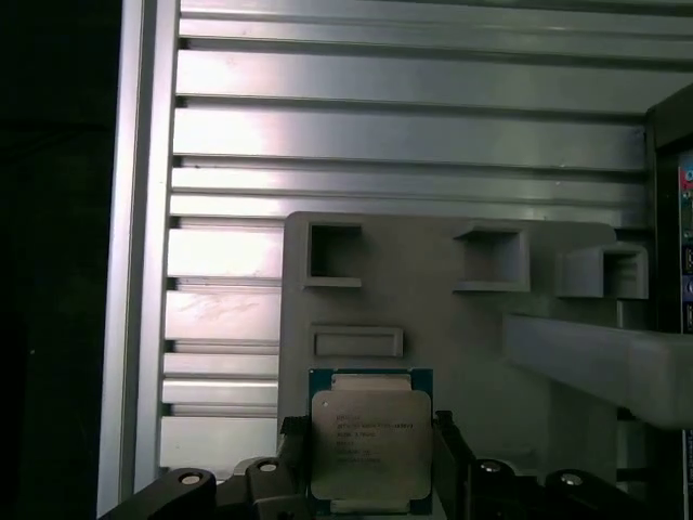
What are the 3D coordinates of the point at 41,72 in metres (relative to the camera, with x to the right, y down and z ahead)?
(-0.795, -0.506, 1.116)

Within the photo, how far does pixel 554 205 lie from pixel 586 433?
0.150 metres

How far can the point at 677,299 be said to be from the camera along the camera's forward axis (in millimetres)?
269

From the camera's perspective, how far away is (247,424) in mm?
272

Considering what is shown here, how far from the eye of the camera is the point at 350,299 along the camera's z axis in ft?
0.890

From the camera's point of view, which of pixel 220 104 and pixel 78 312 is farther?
pixel 78 312

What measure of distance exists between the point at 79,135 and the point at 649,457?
130.8 cm

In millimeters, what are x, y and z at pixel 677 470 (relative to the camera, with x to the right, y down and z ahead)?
(210, 130, 269)

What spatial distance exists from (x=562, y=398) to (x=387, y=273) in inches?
5.46

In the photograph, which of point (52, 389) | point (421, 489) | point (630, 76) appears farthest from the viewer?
point (52, 389)

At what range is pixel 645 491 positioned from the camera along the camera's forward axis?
0.281 metres

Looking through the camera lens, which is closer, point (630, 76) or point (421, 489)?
point (421, 489)

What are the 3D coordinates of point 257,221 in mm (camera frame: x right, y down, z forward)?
(-57, -28, 281)

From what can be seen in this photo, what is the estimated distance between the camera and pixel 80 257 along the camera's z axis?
1.105 m

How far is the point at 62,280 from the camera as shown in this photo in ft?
3.611

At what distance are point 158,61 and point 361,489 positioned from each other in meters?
0.283

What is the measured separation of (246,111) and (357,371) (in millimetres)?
197

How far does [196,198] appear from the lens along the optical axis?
280mm

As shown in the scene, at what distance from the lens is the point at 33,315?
43.06 inches

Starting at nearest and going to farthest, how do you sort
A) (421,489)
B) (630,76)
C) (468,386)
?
(421,489) < (468,386) < (630,76)

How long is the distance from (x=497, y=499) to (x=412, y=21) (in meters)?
0.293

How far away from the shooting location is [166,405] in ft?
0.894

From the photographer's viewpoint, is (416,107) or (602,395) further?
(416,107)
